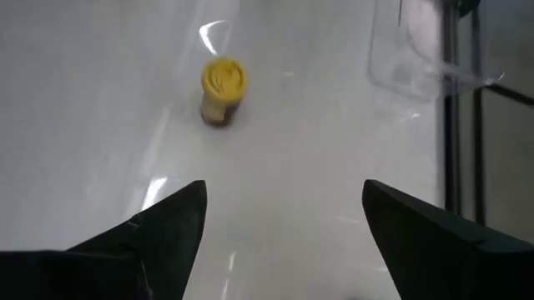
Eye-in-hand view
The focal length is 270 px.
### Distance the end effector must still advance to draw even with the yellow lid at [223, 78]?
197 mm

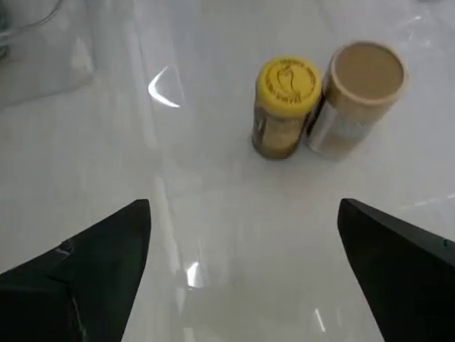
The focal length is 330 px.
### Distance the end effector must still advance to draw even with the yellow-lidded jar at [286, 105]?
142 mm

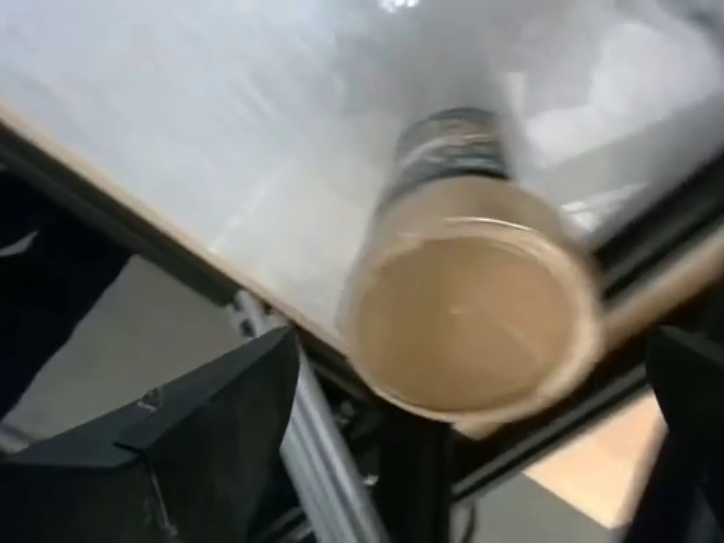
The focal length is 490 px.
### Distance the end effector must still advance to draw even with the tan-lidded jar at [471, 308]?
12 mm

